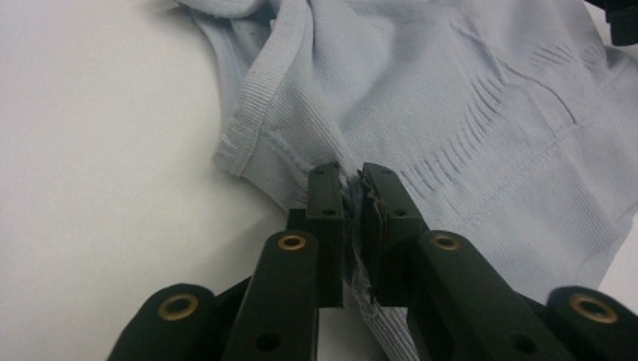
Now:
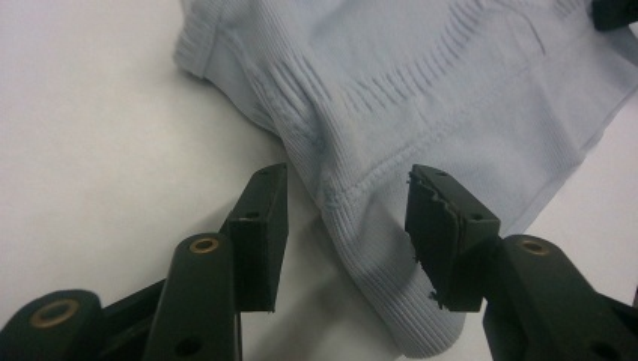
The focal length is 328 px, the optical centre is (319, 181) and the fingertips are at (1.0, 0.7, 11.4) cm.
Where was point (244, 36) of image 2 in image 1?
[289, 138]
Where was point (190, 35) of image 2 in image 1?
[232, 139]
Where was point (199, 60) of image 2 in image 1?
[239, 161]
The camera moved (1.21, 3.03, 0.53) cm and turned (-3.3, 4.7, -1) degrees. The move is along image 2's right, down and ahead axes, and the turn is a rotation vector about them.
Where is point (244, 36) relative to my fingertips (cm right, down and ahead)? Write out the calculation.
Same point in image 1: (289, 138)
Lens distortion: small
With the camera's turn undone = (289, 138) rotated by (3.3, -4.7, 1) degrees = (262, 117)
Parallax in y = 117 - 36 = 81 px
Pixels from centre = 117 - 181 = -64 px
Depth = (focal length × move down - pixels from centre × move ahead) / parallax = (328 × 3.03 - (-64) × 0.53) / 81 = (993.84 - (-33.92)) / 81 = 1027.76 / 81 = 12.7 cm
Right of the camera = (x - centre x) × depth / focal length = (244 - 319) × 12.7 / 328 = -2.9 cm
Down from the camera = (y - centre y) × depth / focal length = (36 - 181) × 12.7 / 328 = -5.6 cm
From the fingertips = (right, down, depth) - fingertips = (-2.9, -5.6, 12.7) - (1.0, 0.7, 11.4) = (-3.9, -6.3, 1.3) cm
Would closing now pinch that exact spot? no
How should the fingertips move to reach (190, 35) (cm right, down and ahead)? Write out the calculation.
Same point in image 1: (232, 139)
Lens distortion: small
With the camera's turn undone = (232, 139) rotated by (3.3, -4.7, 1) degrees = (202, 116)
Parallax in y = 116 - 35 = 81 px
Pixels from centre = 116 - 181 = -65 px
Depth = (focal length × move down - pixels from centre × move ahead) / parallax = (328 × 3.03 - (-65) × 0.53) / 81 = (993.84 - (-34.45)) / 81 = 1028.29 / 81 = 12.7 cm
Right of the camera = (x - centre x) × depth / focal length = (190 - 319) × 12.7 / 328 = -5.0 cm
Down from the camera = (y - centre y) × depth / focal length = (35 - 181) × 12.7 / 328 = -5.7 cm
From the fingertips = (right, down, depth) - fingertips = (-5.0, -5.7, 12.7) - (1.0, 0.7, 11.4) = (-6.0, -6.4, 1.3) cm
Would closing now pinch that exact spot? no
